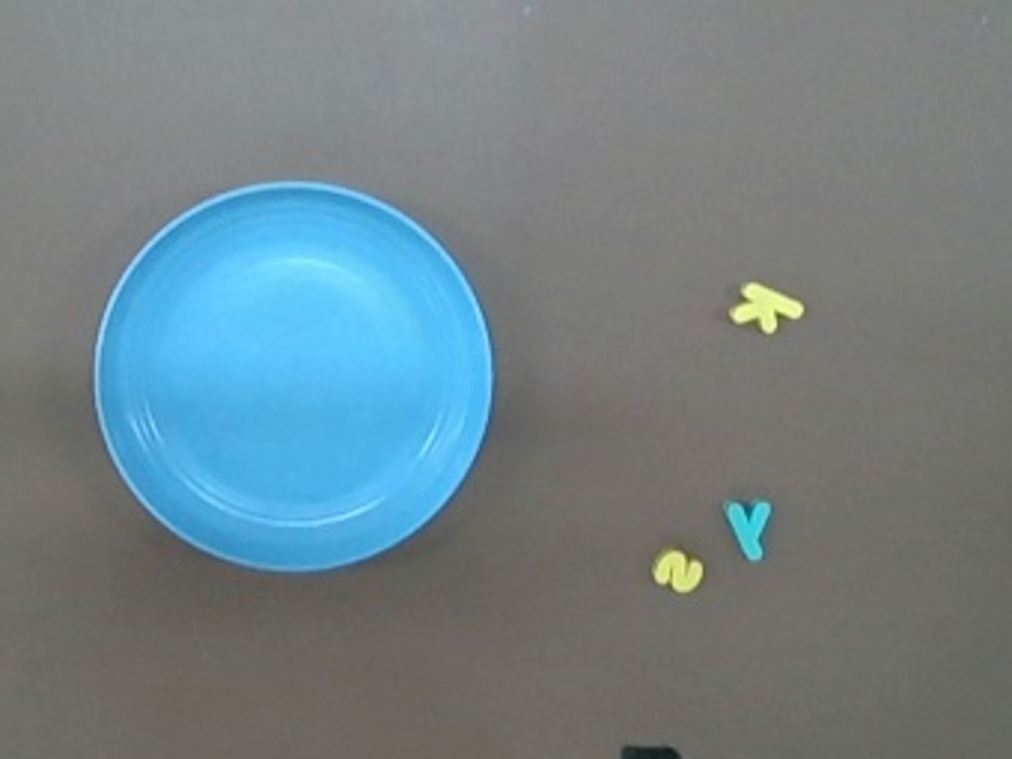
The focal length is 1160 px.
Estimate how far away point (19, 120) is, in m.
0.576
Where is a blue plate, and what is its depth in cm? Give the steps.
Position in the image: (296, 346)
Opposite edges: (96, 376), (489, 376)
Size in pixels = 489 - 96 = 393 px
Physical size ≈ 19.6 cm
Depth = focal length × physical size / size in pixels = 1160 × 19.6 / 393 = 57.9 cm
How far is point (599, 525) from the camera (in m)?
0.618
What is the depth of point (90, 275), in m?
0.589
